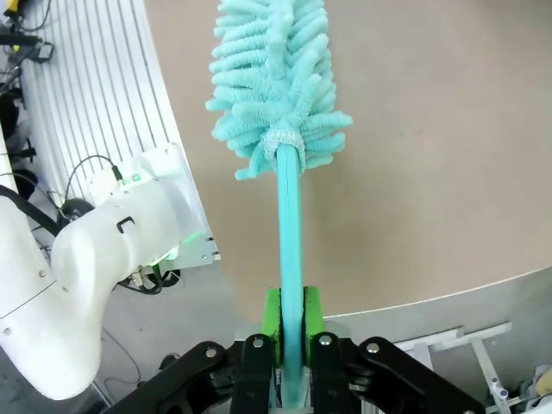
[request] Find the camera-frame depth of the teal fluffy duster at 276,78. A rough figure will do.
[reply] Estimated at 14 cm.
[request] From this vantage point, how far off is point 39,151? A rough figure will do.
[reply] Depth: 64 cm.
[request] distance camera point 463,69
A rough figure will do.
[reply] Its depth is about 27 cm.
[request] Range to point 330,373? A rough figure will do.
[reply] Around 8 cm.
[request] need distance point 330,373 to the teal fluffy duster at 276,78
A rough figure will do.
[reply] Roughly 13 cm.
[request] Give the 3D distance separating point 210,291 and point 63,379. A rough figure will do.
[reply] 99 cm or so.
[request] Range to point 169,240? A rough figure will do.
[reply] It's roughly 48 cm from the lens.
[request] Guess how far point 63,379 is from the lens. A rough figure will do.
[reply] Estimated at 27 cm.
